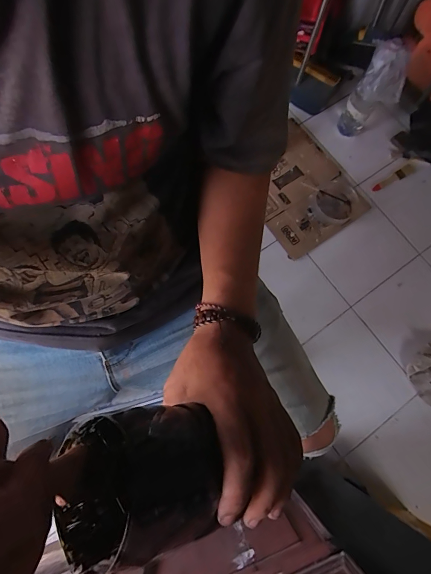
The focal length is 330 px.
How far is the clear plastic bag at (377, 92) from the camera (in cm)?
101.9
